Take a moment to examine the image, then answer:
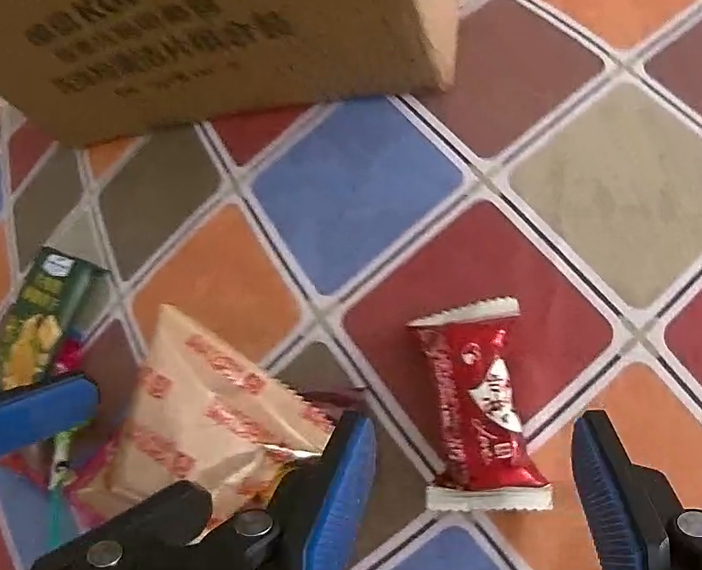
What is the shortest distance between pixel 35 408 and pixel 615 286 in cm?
18.5

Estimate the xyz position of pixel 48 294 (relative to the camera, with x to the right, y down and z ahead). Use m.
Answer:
(-0.146, 0.005, 0.219)

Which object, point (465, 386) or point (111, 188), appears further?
point (111, 188)

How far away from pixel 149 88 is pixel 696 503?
0.854 feet

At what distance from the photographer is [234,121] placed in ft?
0.762

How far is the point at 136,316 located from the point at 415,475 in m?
0.138

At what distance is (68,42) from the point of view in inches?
7.10

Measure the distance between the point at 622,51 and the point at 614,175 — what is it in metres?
0.060

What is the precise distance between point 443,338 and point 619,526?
0.080 m

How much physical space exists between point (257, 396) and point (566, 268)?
0.103 metres

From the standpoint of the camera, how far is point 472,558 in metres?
0.139

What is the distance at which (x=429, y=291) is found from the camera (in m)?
0.170

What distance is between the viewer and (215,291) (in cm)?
20.4

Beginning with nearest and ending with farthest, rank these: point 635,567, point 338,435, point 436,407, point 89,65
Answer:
1. point 635,567
2. point 338,435
3. point 436,407
4. point 89,65

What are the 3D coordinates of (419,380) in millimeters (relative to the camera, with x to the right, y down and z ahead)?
(21, 30, 162)

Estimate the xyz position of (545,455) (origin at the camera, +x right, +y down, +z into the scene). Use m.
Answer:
(0.055, 0.051, 0.140)

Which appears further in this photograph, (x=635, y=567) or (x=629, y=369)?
(x=629, y=369)

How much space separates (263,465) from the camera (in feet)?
0.456

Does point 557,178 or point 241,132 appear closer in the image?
point 557,178

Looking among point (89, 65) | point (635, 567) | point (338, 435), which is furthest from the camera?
point (89, 65)

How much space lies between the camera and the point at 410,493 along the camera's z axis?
15.2 cm

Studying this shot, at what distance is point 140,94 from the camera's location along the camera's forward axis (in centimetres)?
21.6

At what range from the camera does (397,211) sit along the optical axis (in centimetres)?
18.5
